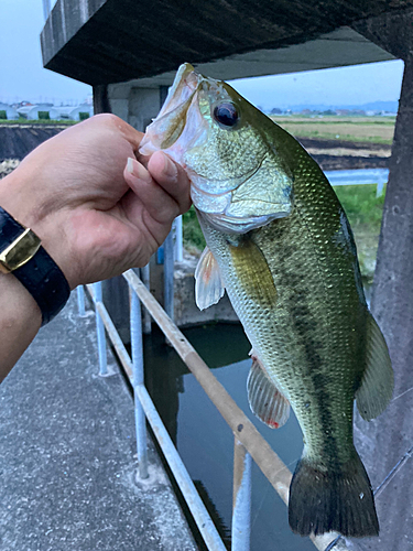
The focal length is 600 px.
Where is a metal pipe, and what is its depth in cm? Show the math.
Location: (139, 382)
Opposite edges: (132, 290), (143, 477)
Span in pixels = sqrt((143 - 132)**2 + (477 - 290)**2) = 187 px
Physical span ~ 90.0 cm
Depth = focal length * physical span / span in pixels = 600 * 90.0 / 187 = 288.8 cm
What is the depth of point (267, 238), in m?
1.513
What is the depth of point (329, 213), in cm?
146.2
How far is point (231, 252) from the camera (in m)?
1.561
